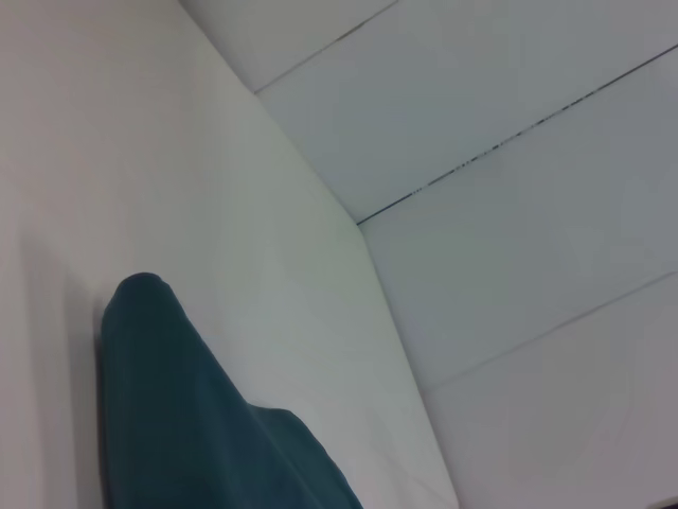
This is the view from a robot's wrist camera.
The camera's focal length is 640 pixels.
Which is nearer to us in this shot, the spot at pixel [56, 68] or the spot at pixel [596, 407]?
The spot at pixel [56, 68].

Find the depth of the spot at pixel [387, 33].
About 0.983 meters.

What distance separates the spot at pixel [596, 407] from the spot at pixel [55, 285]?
About 0.807 meters.

